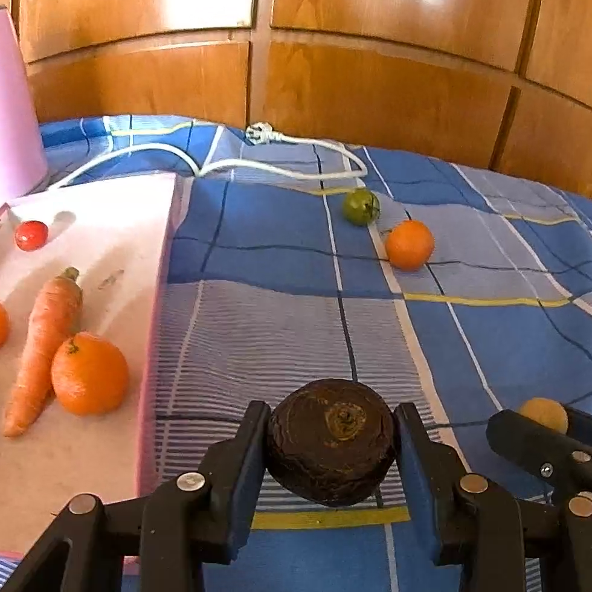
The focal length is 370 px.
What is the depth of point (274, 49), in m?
0.395
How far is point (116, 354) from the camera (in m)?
0.152
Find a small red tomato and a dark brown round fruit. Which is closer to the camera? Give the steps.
Small red tomato: at (31, 234), depth ≈ 22.6 cm
Dark brown round fruit: at (332, 441), depth ≈ 10.3 cm
Compare the depths: 10.3 < 22.6
Answer: dark brown round fruit
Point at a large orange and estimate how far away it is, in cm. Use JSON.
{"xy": [90, 373], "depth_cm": 13.7}
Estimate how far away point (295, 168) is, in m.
0.372
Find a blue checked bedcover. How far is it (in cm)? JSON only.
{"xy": [484, 328], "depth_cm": 24.4}
